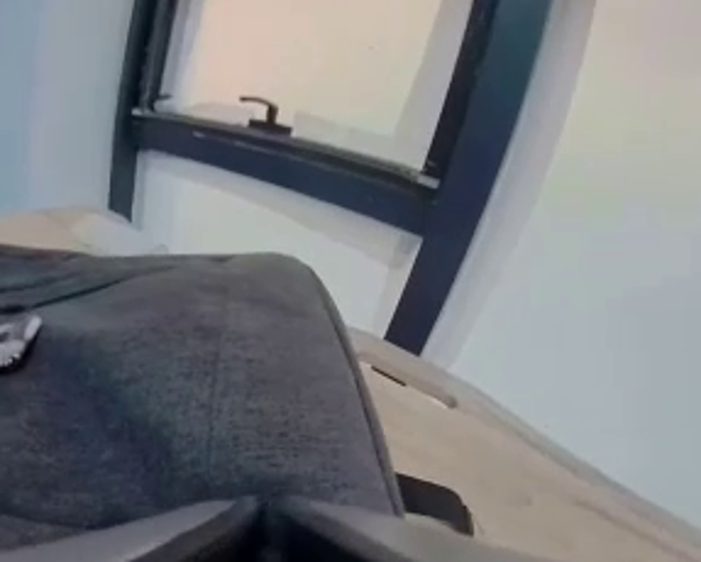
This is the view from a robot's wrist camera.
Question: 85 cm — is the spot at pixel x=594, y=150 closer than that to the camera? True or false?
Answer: True

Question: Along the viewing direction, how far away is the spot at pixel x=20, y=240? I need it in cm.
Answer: Depth: 38.8 cm.

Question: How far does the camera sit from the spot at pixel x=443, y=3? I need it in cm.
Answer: 60.8 cm, roughly.

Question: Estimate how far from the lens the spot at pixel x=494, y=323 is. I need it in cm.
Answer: Roughly 68.1 cm.

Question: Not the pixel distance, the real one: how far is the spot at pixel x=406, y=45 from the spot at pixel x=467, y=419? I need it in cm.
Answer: Looks like 65.4 cm.

